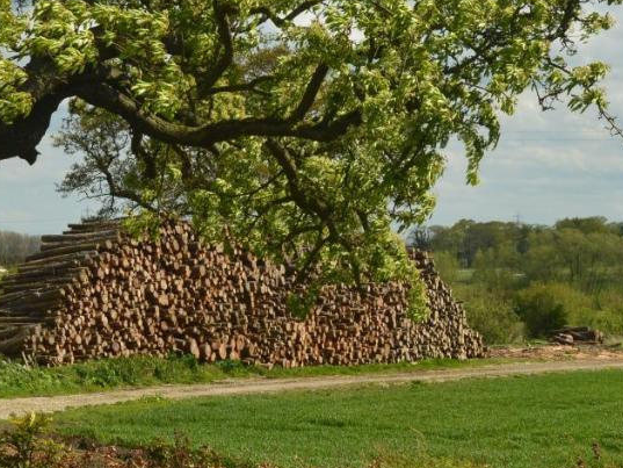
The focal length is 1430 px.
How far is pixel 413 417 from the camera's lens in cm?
2873

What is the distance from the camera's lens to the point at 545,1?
12384 millimetres

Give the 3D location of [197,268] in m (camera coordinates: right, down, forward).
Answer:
(-2.91, 0.89, 36.52)

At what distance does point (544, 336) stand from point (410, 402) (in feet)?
92.1

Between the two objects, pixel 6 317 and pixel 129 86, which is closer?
pixel 129 86

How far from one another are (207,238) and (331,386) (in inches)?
829

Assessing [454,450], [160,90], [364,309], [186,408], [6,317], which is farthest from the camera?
[364,309]

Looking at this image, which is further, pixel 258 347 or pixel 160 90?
pixel 258 347

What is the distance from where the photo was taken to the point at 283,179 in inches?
545

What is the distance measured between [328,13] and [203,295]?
26114mm

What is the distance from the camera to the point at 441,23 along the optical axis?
11.6 metres

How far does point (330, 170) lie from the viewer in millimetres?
13478

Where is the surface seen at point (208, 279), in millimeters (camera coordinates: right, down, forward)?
(-2660, 1166, 36744)

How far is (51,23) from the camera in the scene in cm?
1010

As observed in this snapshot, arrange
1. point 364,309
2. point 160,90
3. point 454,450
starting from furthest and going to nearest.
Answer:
point 364,309 → point 454,450 → point 160,90

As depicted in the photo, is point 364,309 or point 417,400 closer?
point 417,400

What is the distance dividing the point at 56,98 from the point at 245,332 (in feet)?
88.0

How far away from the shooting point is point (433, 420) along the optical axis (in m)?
28.2

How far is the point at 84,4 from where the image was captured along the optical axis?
10694mm

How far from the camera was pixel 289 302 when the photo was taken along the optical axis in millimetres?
14138

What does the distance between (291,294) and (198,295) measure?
2249 centimetres

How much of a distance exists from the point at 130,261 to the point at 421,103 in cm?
2444

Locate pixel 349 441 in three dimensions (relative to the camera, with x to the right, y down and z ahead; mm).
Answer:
(645, 3501, 24058)
